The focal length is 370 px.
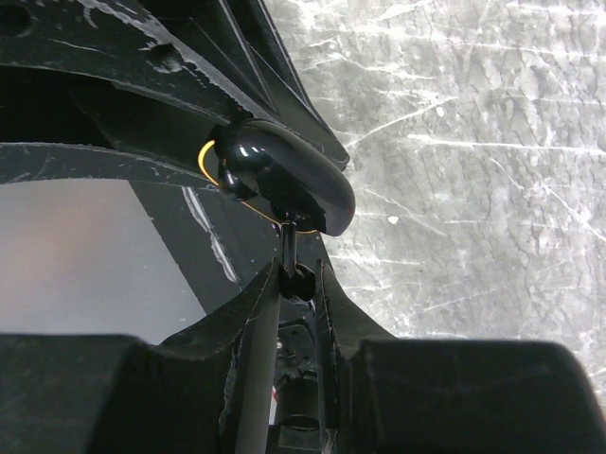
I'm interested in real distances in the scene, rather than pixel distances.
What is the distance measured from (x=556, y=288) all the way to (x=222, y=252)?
1.151ft

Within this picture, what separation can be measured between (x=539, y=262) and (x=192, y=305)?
0.370 metres

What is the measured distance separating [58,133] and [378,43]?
25.5 centimetres

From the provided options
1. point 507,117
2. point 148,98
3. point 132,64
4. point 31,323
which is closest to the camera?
point 132,64

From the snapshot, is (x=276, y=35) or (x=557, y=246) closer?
(x=276, y=35)

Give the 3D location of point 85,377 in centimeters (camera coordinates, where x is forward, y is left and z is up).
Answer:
(3.2, 1.9, -1.3)

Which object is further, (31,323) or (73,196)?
(31,323)

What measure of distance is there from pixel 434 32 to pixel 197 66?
0.252 meters

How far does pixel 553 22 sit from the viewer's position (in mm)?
283

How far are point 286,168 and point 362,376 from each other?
84 mm

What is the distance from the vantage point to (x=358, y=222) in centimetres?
36.6

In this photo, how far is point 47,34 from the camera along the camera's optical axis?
0.078m

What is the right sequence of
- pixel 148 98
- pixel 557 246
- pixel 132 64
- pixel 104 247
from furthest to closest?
1. pixel 104 247
2. pixel 557 246
3. pixel 148 98
4. pixel 132 64

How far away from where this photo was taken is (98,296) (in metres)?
0.419

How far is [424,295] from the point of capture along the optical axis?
0.400 meters

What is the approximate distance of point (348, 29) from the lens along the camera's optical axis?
11.50 inches

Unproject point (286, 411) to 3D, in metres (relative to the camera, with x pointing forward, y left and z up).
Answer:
(0.399, 0.026, -0.202)

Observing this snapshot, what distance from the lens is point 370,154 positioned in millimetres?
335

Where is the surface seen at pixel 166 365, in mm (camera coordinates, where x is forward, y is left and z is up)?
(40, 16, -15)

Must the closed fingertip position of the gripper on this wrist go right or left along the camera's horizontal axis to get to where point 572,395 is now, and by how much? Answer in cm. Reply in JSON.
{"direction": "right", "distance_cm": 2.7}

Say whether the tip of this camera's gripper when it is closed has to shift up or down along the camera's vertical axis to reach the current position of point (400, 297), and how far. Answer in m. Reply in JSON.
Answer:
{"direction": "down", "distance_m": 0.060}

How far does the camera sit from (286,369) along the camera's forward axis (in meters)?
0.443

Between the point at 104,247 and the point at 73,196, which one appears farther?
the point at 104,247

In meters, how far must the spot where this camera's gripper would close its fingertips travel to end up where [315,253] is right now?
0.247

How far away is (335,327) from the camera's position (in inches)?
3.26

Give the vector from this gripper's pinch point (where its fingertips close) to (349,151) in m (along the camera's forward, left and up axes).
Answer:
(0.186, -0.041, 0.084)

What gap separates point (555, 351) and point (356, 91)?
30.5cm
